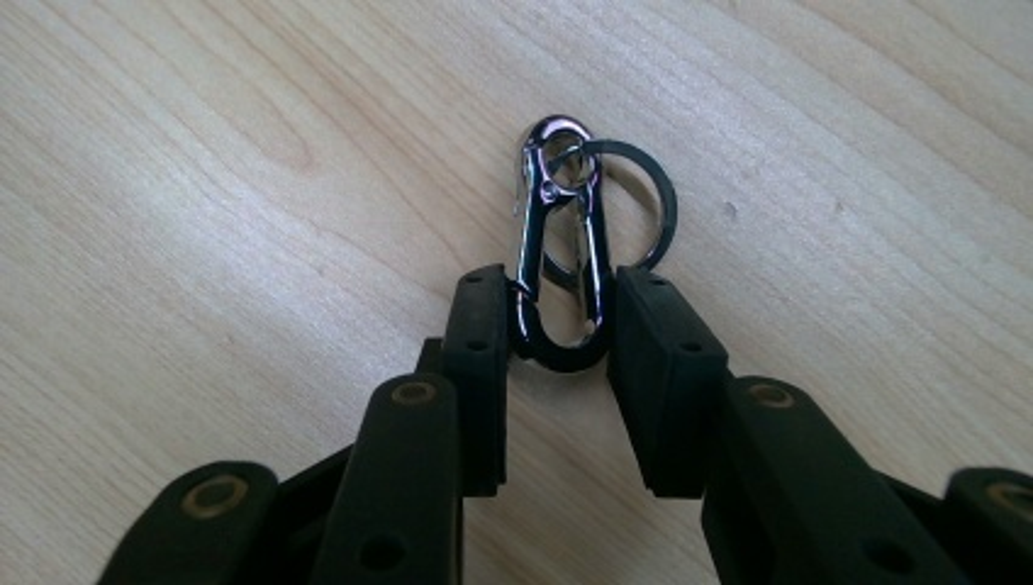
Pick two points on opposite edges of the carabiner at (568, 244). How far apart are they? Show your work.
Real size ≈ 1.5 cm
Edge pixels: (519, 242), (606, 247)
Size in the image = √((606 - 519)² + (247 - 242)²) = 87 px
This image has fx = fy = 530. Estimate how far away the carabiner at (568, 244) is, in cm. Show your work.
Depth = focal length · real size / size in the image = 530 · 1.5 / 87 = 9.1 cm
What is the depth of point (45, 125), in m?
0.110
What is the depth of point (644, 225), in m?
0.111
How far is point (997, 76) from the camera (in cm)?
10.7
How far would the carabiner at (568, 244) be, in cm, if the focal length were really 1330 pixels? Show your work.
Depth = focal length · real size / size in the image = 1330 · 1.5 / 87 = 22.9 cm
